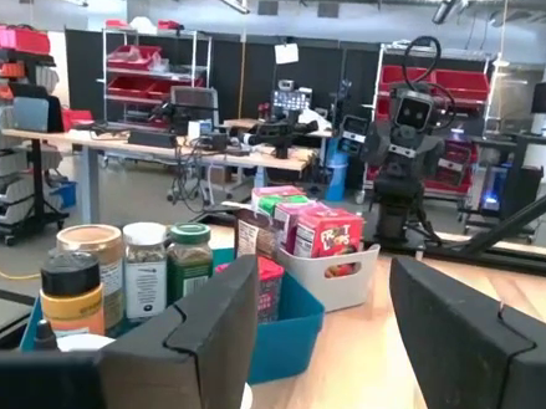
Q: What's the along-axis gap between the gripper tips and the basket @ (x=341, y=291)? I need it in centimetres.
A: 34.8 centimetres
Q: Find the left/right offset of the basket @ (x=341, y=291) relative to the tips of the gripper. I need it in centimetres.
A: 5.3 centimetres right
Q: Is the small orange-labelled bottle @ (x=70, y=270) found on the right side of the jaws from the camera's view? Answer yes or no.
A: No
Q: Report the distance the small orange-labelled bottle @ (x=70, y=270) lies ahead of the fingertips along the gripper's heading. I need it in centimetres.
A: 18.7 centimetres
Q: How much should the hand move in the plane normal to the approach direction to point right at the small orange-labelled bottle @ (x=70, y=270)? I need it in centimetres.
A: 18.8 centimetres left, then 10.3 centimetres down
